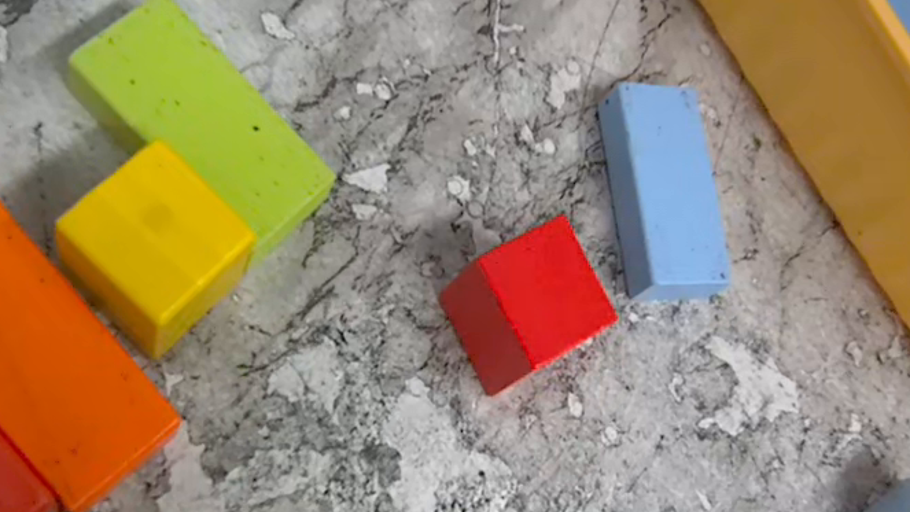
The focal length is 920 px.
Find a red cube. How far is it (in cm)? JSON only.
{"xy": [527, 301], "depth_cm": 22.2}
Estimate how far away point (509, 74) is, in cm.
27.1
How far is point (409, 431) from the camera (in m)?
0.233
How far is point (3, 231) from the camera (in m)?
0.194
